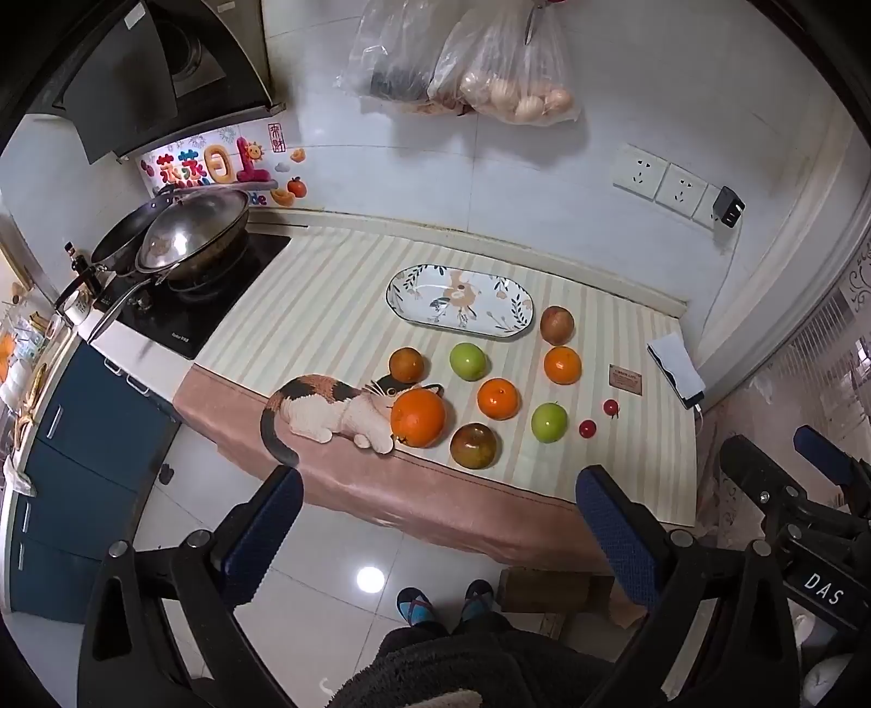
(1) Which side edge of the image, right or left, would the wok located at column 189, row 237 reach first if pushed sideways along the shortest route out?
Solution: left
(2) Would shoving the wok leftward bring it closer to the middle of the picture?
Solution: no
